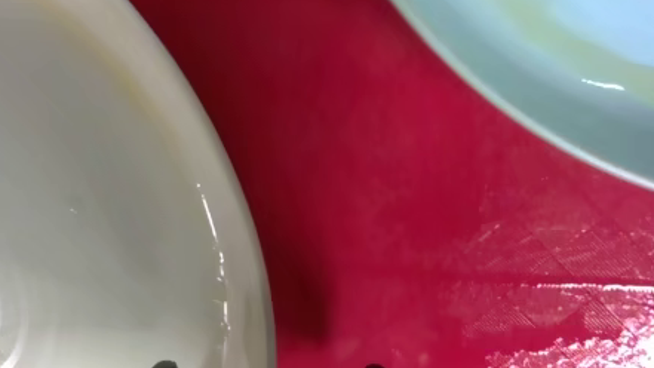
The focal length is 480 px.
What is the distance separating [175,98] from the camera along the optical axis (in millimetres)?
97

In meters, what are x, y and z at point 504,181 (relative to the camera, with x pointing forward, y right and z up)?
(0.101, 0.035, 0.000)

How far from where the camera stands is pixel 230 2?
0.313 feet

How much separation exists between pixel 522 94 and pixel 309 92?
0.04 meters

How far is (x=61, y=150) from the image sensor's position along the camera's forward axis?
10.0 cm

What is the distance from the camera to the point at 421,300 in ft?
0.35

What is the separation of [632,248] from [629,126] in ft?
0.09

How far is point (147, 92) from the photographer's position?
3.82 inches

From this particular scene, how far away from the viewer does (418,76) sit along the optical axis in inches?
3.83

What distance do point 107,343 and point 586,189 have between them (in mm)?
110

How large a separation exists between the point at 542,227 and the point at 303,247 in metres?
0.05

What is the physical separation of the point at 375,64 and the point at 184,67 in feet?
0.13

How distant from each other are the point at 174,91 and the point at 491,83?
0.06 metres

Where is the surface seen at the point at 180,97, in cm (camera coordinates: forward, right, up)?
(9.7, -3.0, 1.8)

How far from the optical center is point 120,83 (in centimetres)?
9.7

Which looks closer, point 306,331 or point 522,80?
point 522,80

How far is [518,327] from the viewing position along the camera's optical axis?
0.11 metres

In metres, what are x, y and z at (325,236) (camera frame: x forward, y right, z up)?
(0.104, -0.001, -0.011)

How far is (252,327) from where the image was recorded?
0.11 m
